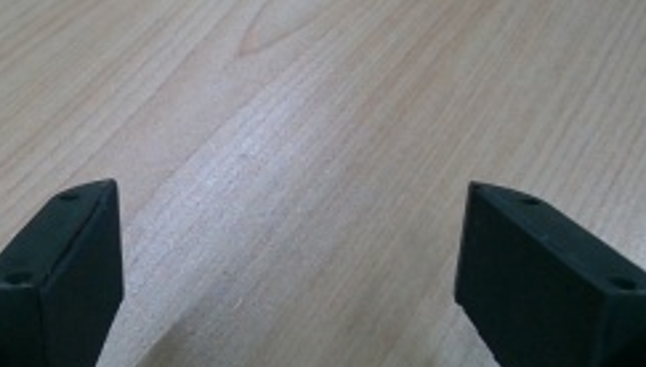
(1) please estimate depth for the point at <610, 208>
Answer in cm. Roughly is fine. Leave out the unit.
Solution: 14
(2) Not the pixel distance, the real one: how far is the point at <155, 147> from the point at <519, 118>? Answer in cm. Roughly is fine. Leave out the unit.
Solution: 9
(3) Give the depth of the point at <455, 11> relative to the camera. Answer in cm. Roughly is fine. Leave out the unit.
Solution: 17
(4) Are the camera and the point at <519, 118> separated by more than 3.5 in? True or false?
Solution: true
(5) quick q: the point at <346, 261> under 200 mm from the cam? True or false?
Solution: true
